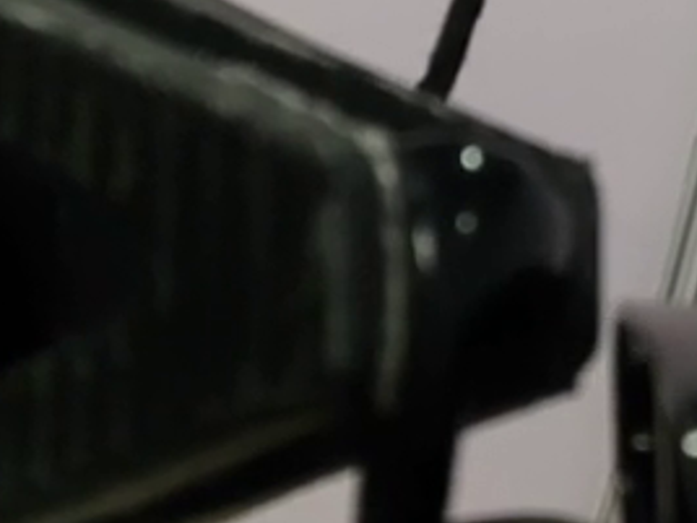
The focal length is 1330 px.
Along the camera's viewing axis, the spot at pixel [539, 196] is 8.3 cm out.
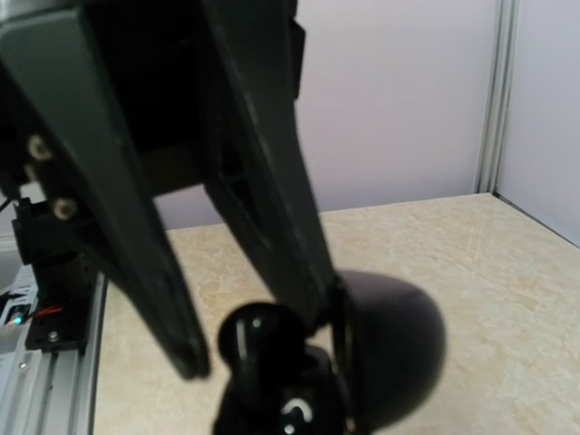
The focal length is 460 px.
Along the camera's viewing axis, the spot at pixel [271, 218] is 9.3 cm out.
